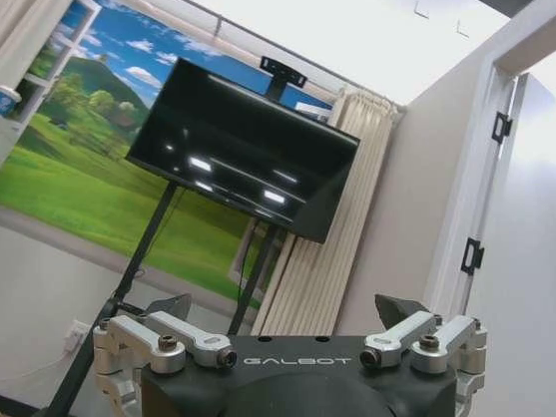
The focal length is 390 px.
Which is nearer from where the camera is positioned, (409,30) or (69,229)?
(69,229)

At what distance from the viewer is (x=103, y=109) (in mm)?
1944

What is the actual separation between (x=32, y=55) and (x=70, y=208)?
0.774 m

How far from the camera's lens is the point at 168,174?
171.1 centimetres

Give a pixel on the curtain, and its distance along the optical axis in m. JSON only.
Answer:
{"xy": [325, 238], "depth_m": 1.806}

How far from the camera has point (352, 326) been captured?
1.777 m

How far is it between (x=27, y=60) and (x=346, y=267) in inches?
72.64

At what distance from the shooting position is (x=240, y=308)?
177.4 cm

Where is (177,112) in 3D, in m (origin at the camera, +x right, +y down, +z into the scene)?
(-0.463, -0.442, 1.778)

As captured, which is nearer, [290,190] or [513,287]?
[513,287]

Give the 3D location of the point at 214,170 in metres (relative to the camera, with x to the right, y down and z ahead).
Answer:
(-0.290, -0.173, 1.760)

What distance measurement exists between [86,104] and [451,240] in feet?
5.849

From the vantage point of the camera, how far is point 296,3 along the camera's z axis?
7.318ft

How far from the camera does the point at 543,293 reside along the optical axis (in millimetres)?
1482

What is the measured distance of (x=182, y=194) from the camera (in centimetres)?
194.2

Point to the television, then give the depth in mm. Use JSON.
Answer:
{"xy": [241, 154], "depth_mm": 1806}

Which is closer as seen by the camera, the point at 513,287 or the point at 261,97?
the point at 513,287

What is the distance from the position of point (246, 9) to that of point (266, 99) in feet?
2.086

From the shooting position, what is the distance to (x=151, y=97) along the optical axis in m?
2.011
